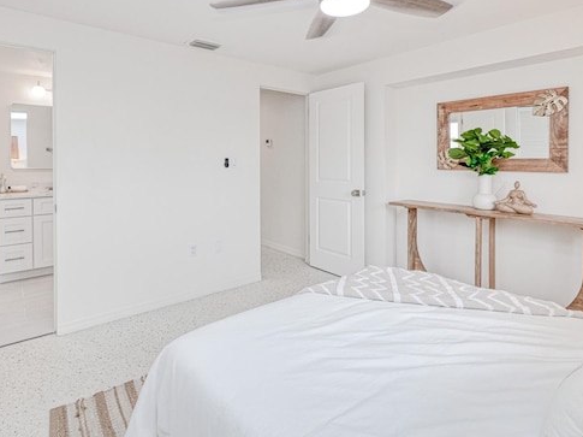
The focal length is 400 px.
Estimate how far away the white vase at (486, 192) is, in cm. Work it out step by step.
Endpoints: (487, 174), (483, 210)
Real span ~ 30.1 cm
Span in the image = sqrt((487 - 483)**2 + (210 - 174)**2) = 36 px
Depth = focal length * real span / span in the image = 400 * 30.1 / 36 = 334.4 cm
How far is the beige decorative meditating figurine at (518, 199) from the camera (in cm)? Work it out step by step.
Endpoints: (519, 182), (495, 208)
Real span ~ 28.5 cm
Span in the image = sqrt((519 - 495)**2 + (208 - 182)**2) = 35 px
Depth = focal length * real span / span in the image = 400 * 28.5 / 35 = 325.7 cm
